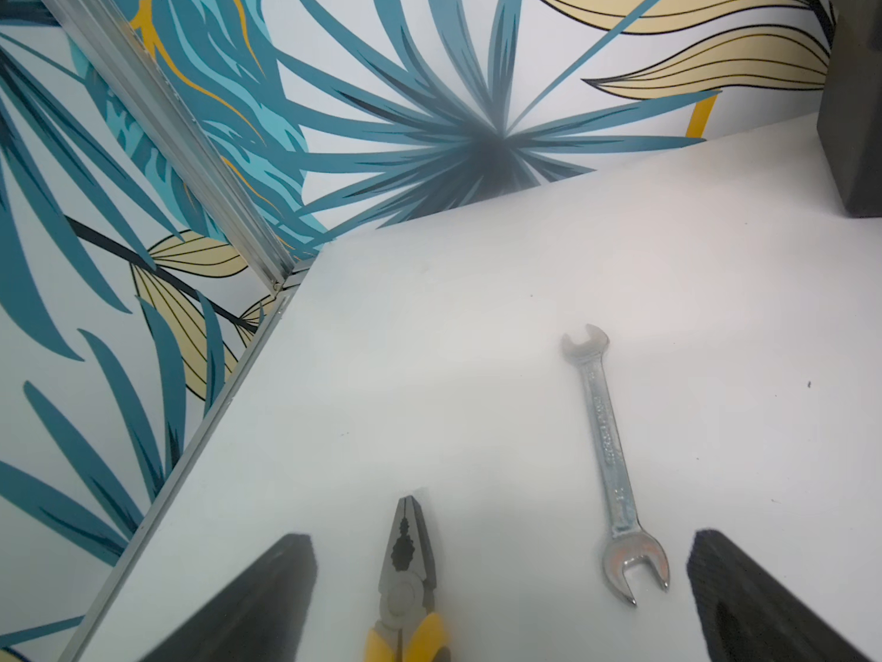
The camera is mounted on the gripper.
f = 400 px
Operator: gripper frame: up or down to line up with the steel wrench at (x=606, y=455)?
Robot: down
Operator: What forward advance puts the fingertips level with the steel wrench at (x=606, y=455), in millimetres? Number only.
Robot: 90
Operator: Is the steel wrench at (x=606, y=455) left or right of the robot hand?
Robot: right
